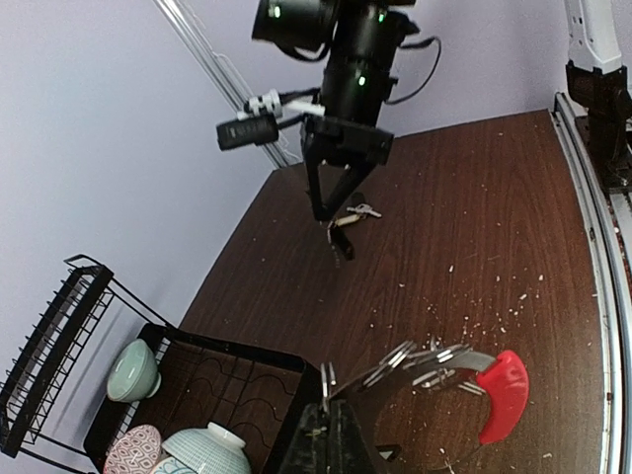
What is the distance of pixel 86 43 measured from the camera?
1.544 feet

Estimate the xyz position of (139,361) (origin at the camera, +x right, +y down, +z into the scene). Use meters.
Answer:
(-0.301, 0.186, 0.459)

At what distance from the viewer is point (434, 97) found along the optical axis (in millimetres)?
621

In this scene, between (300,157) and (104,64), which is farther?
(300,157)

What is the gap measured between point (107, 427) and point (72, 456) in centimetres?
9.9

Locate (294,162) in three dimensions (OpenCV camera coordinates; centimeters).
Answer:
(-8.9, -24.1, 92.8)

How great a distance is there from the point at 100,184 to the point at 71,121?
0.451 ft

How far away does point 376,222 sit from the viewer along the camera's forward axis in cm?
53.8

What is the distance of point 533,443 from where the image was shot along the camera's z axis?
0.223m

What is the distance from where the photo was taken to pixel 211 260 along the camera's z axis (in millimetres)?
725

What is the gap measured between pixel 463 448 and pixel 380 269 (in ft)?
0.884

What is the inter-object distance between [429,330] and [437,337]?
15 mm

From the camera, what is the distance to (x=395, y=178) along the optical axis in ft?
1.953

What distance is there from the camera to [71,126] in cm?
46.7

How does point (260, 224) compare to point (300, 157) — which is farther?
point (300, 157)

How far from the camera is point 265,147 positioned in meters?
0.887

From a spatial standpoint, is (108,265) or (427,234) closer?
(427,234)
